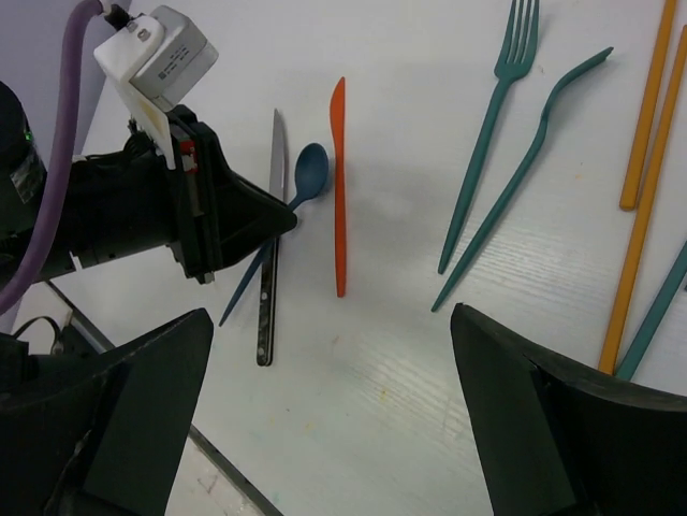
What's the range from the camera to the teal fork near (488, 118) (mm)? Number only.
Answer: 266
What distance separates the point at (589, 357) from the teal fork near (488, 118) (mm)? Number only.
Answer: 152
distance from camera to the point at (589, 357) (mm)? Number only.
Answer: 218
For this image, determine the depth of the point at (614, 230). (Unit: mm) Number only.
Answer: 221
